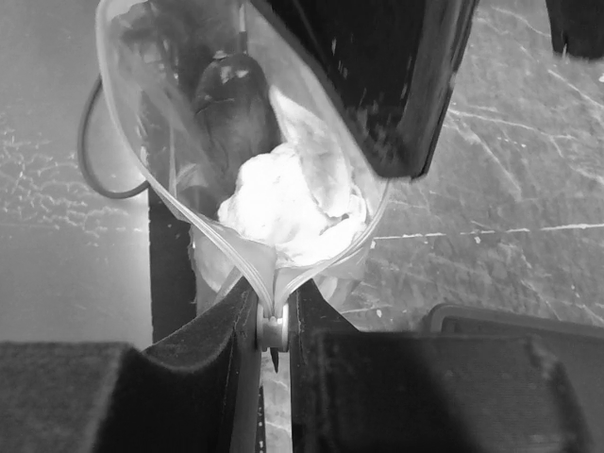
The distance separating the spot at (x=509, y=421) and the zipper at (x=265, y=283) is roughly 9.7 cm.
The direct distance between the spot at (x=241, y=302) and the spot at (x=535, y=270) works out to 46.7 cm.
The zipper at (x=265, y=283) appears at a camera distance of 12.3 cm.
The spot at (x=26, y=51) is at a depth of 47.5 cm.
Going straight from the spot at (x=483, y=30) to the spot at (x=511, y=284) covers 30.9 cm.
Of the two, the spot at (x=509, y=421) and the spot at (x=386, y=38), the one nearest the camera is the spot at (x=509, y=421).
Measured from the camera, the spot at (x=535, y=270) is 47.4 cm away.
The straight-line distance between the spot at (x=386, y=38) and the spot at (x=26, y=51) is 55.7 cm.
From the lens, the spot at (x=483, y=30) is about 50.3 cm away.
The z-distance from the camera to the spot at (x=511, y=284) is 47.1 cm.
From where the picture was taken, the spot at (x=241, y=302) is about 10.5 cm away.
